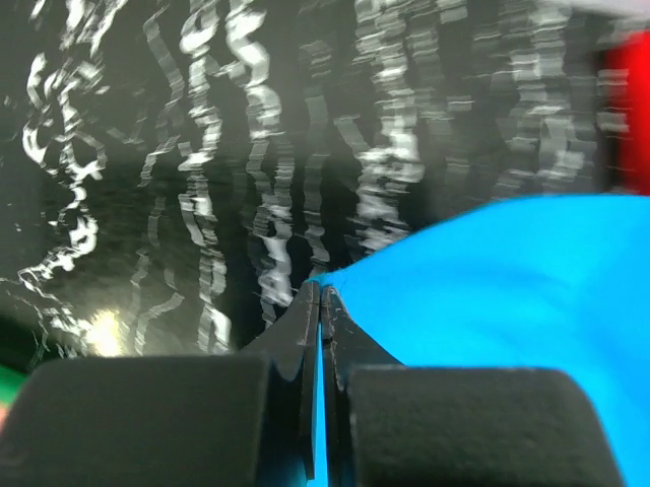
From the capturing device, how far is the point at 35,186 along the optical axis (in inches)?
11.48

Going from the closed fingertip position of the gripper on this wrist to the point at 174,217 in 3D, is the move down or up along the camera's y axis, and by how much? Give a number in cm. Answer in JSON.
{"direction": "up", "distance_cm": 4.4}

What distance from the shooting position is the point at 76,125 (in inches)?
11.87

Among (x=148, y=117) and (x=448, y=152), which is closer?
(x=148, y=117)

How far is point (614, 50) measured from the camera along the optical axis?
1.607 ft

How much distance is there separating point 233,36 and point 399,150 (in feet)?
0.604

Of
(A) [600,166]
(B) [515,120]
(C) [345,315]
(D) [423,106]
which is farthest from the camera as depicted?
(A) [600,166]

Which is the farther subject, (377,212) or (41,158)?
(377,212)

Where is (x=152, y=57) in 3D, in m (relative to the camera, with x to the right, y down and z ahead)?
(-0.142, -0.155, 0.320)

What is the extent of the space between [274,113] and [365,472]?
0.351m

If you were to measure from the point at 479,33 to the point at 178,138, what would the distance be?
0.338 meters

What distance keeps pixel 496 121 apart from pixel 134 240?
1.252 feet

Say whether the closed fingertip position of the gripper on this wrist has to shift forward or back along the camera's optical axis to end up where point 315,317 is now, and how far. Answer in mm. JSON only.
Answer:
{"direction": "back", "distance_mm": 39}

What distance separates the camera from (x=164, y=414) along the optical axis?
31 mm

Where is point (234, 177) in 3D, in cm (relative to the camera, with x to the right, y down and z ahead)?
(-7.9, -6.0, 33.9)

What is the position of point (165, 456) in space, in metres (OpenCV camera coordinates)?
(-0.012, 0.016, 0.029)

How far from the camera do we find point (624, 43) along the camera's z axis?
0.489 metres

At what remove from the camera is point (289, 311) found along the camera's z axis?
11.5cm

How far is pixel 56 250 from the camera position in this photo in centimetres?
29.5

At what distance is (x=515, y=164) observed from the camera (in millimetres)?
438

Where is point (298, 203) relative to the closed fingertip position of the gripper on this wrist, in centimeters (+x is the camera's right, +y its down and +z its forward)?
(-2.4, -5.9, 20.7)

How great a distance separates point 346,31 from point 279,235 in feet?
0.678

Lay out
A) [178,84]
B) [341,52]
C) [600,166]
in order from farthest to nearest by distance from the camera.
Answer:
[600,166]
[341,52]
[178,84]

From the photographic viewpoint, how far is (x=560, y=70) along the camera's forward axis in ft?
1.519

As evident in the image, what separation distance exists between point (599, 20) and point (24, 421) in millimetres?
652

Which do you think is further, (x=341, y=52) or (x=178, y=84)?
(x=341, y=52)

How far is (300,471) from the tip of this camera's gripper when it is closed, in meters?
0.081
